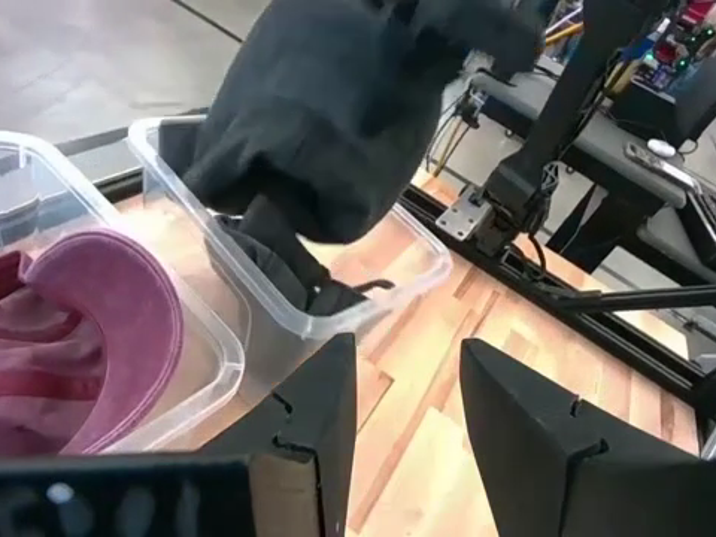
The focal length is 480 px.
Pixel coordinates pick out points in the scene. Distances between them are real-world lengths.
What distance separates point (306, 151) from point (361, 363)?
0.298m

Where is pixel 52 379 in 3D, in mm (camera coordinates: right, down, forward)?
(-221, 81, 353)

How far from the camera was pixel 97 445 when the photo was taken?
0.239m

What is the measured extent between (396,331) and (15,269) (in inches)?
16.36

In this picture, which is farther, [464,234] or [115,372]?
[464,234]

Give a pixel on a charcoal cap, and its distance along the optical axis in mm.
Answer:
(339, 111), 332 mm

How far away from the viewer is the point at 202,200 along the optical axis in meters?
0.434

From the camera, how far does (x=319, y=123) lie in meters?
0.337

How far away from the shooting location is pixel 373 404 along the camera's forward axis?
20.83 inches

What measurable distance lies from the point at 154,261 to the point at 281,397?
0.265 m

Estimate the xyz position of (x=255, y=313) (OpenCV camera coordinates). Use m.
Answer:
(-0.085, 0.038, 0.405)

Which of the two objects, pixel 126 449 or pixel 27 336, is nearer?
pixel 126 449

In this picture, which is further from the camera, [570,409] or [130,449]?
[130,449]

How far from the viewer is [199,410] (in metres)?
0.275

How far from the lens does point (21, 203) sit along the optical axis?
420 mm

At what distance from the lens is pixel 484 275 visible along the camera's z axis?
82.2 centimetres

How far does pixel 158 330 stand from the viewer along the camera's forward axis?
301 millimetres

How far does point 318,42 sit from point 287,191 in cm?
11.7
